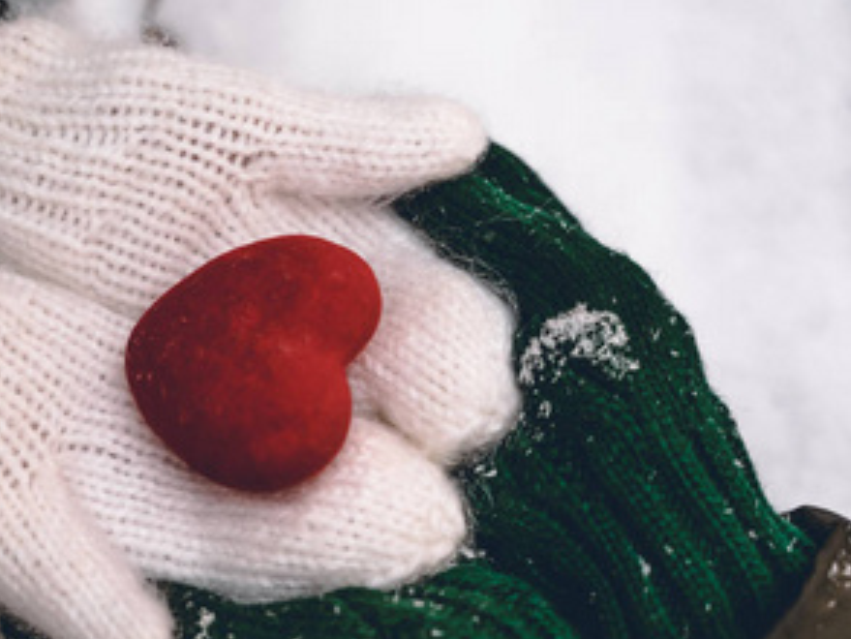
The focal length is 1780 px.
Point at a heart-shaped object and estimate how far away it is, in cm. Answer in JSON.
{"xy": [257, 361], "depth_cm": 51.7}
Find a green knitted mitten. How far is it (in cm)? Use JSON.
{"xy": [614, 451], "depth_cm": 54.3}
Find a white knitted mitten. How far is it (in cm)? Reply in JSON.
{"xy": [65, 466], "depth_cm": 55.5}
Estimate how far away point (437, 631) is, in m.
0.526
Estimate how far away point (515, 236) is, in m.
0.567
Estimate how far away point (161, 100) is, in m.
0.568
